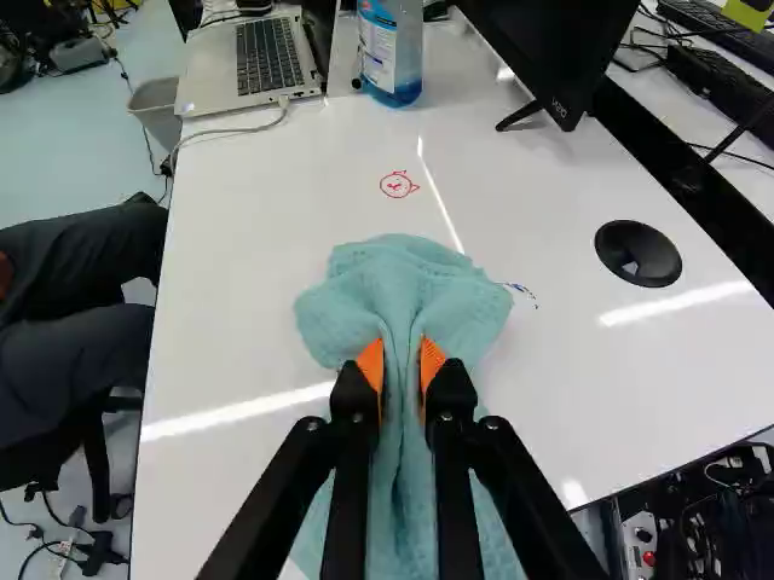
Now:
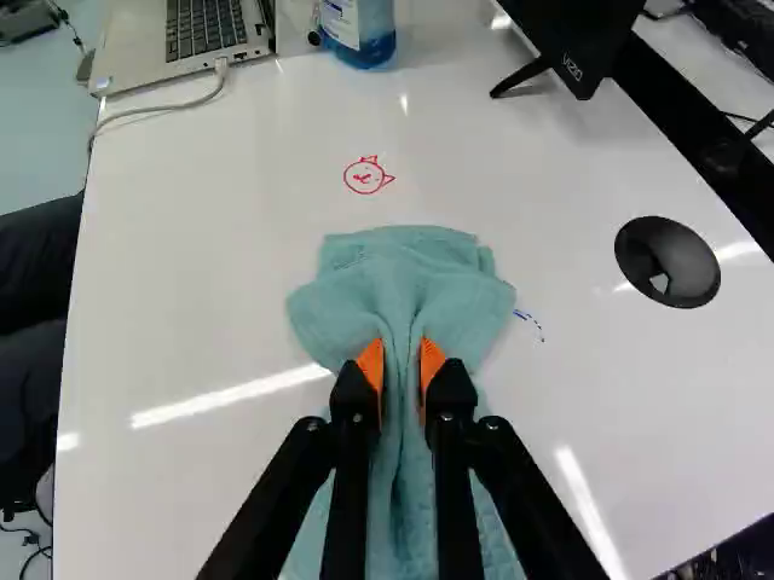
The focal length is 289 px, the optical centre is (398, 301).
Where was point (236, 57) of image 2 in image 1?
[295, 95]
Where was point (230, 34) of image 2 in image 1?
[290, 77]
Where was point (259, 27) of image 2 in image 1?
[313, 73]
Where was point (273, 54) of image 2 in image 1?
[324, 94]
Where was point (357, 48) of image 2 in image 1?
[391, 92]
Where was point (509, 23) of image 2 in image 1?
[512, 75]
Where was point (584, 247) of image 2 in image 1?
[570, 241]
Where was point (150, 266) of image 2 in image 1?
[228, 244]
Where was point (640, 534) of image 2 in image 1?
[616, 451]
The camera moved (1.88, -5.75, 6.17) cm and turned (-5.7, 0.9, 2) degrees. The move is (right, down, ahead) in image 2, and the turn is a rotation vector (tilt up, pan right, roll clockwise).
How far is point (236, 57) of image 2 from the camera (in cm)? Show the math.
In image 1: (295, 95)
Lens distortion: small
With the camera's turn undone = (295, 95) rotated by (5.7, -0.9, -2) degrees = (273, 51)
Parallax in x = 273 - 236 = 37 px
Pixels from centre = 273 - 398 = -125 px
Depth = (focal length * move right - pixels from centre * move ahead) / parallax = (289 * 1.88 - (-125) * 6.17) / 37 = (543.32 - (-771.25)) / 37 = 1314.57 / 37 = 35.5 cm
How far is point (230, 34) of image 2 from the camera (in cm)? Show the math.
In image 1: (290, 77)
Lens distortion: too large to triangulate
Estimated depth ~ 35.8 cm
